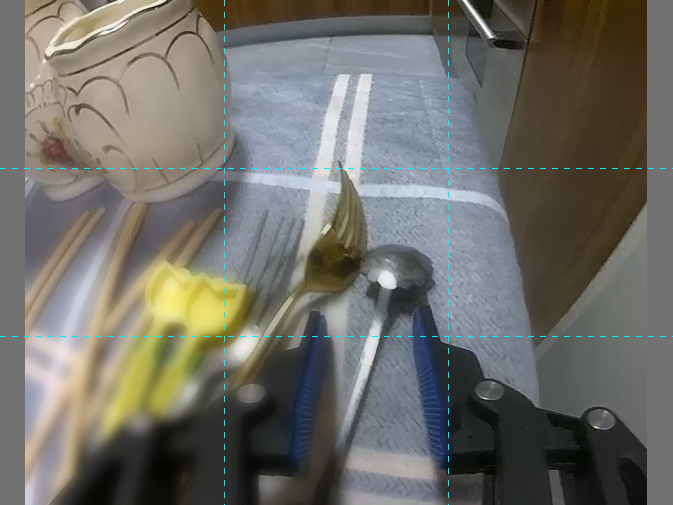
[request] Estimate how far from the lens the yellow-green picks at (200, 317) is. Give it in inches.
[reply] 5
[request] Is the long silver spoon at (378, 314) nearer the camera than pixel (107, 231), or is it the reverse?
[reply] long silver spoon at (378, 314)
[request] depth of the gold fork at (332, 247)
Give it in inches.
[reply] 5
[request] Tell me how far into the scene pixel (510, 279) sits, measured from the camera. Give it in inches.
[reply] 5
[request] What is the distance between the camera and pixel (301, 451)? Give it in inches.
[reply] 3
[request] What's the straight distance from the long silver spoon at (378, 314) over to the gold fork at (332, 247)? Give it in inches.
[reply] 1
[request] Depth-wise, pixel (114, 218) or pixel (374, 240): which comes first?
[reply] pixel (374, 240)
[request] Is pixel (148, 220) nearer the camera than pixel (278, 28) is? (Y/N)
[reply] Y
